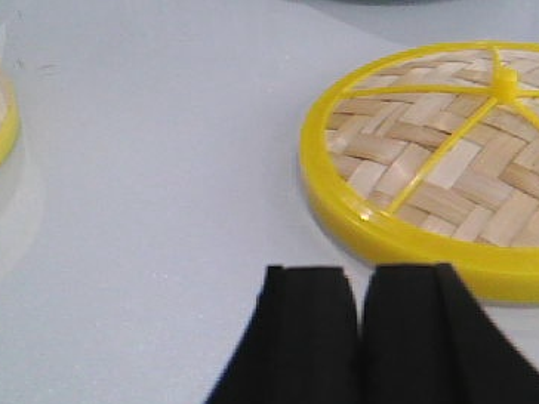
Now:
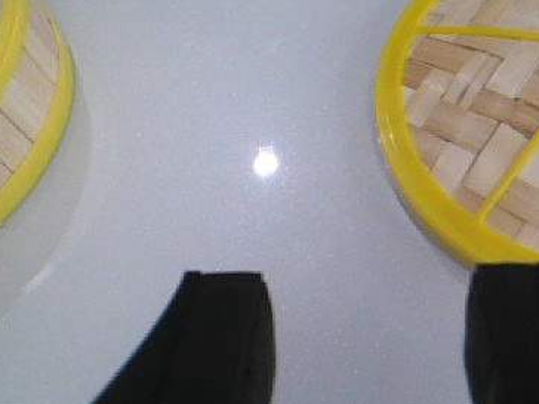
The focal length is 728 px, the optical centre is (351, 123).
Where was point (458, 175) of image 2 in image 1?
[370, 182]
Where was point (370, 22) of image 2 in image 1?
[301, 105]
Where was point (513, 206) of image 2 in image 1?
[419, 202]
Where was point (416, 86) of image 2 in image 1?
[338, 128]
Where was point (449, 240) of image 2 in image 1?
[359, 233]
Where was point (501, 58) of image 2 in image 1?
[411, 103]
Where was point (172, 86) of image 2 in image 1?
[112, 140]
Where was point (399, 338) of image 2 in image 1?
hidden
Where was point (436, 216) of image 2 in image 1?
[348, 215]
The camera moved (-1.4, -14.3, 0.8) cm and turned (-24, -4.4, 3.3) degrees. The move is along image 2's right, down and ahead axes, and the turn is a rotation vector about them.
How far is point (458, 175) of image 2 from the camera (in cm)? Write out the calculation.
Match in image 1: (370, 182)
Lens distortion: small
With the camera's turn undone = (370, 182) rotated by (24, 4.4, -3.3) degrees = (424, -136)
Shift in y = -136 − 175 = -311 px
Pixels from centre = -136 − 123 = -259 px
Depth = (focal length × move down − pixels from centre × move ahead) ÷ shift = (728 × (-14.3) − (-259) × 0.8) ÷ (-311) = (-10410.4 − (-207.2)) ÷ (-311) = -10203.2 ÷ (-311) = 32.8 cm
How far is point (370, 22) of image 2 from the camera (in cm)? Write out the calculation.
Match in image 1: (301, 105)
Lens distortion: small
With the camera's turn undone = (301, 105) rotated by (24, 4.4, -3.3) degrees = (345, -221)
Shift in y = -221 − 22 = -243 px
Pixels from centre = -221 − 123 = -344 px
Depth = (focal length × move down − pixels from centre × move ahead) ÷ shift = (728 × (-14.3) − (-344) × 0.8) ÷ (-243) = (-10410.4 − (-275.2)) ÷ (-243) = -10135.2 ÷ (-243) = 41.7 cm
